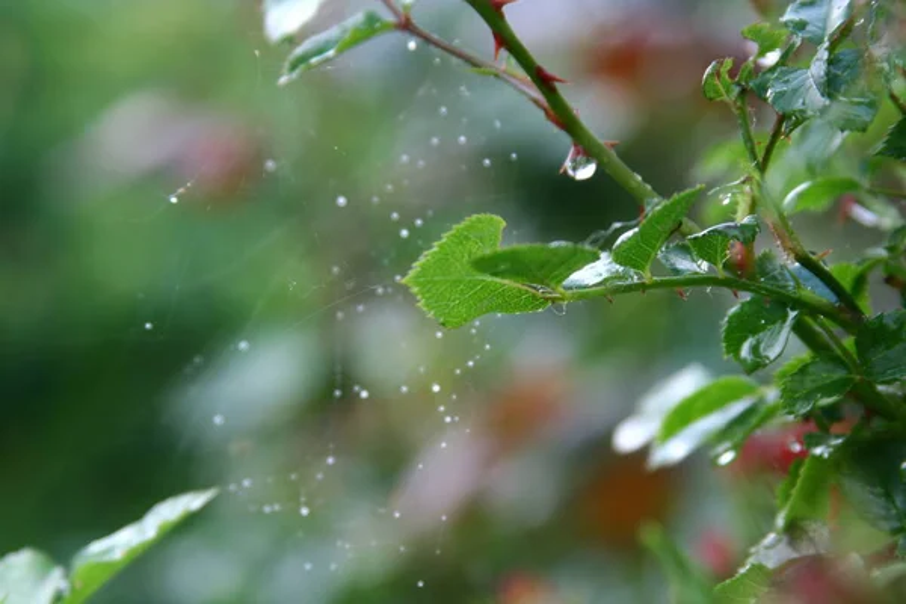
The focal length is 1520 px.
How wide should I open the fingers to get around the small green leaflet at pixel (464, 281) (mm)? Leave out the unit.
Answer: 21
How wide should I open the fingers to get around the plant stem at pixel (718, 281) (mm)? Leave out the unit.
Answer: 2
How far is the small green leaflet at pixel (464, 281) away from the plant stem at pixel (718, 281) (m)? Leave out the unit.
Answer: 0.047
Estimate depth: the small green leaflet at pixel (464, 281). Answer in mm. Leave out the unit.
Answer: 279
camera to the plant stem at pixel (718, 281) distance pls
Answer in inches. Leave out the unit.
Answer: 11.1
